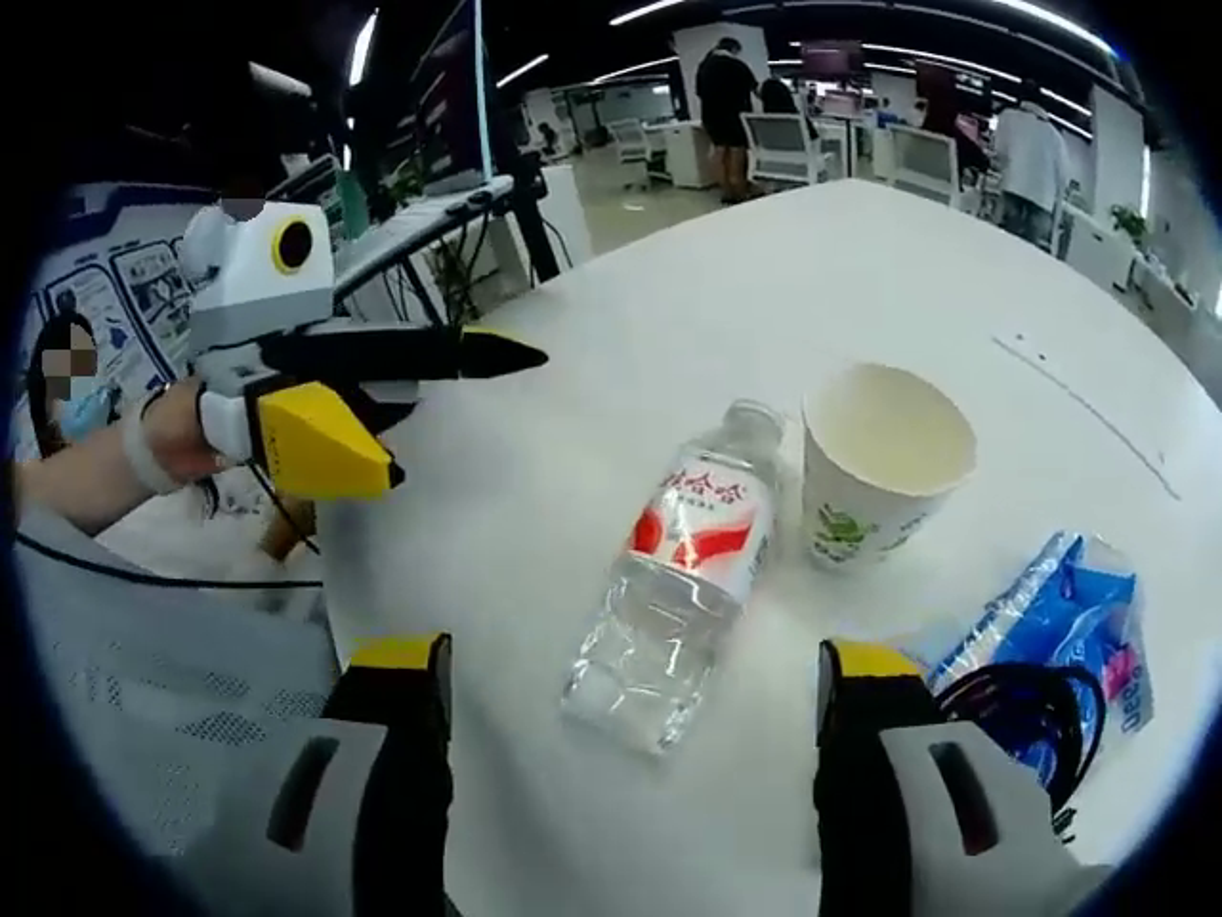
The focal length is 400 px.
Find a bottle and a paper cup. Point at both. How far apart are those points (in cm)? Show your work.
Bottle: pixel (684, 572), depth ≈ 13.3 cm
Paper cup: pixel (888, 440), depth ≈ 12.3 cm
Offset in the image plane ≈ 8.7 cm
Depth offset = 13.3 − 12.3 = 1.0 cm
Total distance = √(offset in the image plane² + depth offset²) = √(8.7² + 1.0²) = 8.8 cm
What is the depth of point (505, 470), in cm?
26.0
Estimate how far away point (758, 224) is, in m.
0.479
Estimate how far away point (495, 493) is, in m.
0.248
